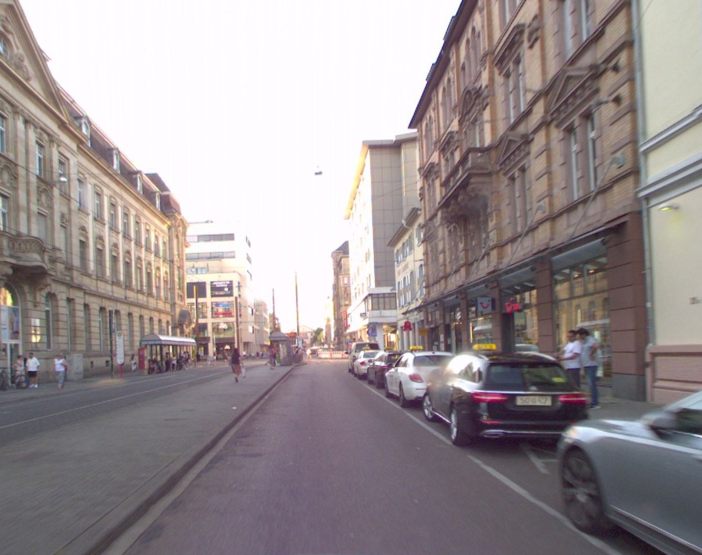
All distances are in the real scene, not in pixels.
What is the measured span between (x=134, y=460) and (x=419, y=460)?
3820mm

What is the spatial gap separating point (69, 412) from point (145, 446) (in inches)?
315

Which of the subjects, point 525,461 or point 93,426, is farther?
point 93,426

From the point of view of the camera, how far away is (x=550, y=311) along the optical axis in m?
16.9

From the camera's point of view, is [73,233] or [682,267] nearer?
[682,267]

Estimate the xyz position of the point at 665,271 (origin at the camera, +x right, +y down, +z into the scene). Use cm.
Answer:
(633, -5, 1198)

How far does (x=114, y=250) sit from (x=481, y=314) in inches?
1382

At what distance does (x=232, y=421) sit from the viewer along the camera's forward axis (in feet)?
35.5

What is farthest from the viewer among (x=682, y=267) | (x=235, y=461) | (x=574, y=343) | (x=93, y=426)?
(x=574, y=343)

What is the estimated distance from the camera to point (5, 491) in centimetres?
520

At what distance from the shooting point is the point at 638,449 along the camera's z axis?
3.90 meters

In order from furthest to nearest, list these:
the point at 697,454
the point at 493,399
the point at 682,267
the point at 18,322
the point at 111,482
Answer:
1. the point at 18,322
2. the point at 682,267
3. the point at 493,399
4. the point at 111,482
5. the point at 697,454

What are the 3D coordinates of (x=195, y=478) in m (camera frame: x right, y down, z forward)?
(-1.96, 2.47, 6.52)

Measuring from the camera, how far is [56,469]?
6200 millimetres

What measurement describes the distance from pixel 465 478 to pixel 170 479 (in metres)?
3.43

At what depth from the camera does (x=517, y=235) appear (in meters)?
19.7

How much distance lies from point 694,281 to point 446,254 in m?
19.1

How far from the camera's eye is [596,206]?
14.9m

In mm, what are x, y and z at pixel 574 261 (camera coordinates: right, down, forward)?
(5867, -331, 15507)

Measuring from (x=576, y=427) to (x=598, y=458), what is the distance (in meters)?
0.56

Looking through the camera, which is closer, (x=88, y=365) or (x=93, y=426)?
(x=93, y=426)

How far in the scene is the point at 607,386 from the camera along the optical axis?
45.1 feet

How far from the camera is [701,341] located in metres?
10.9
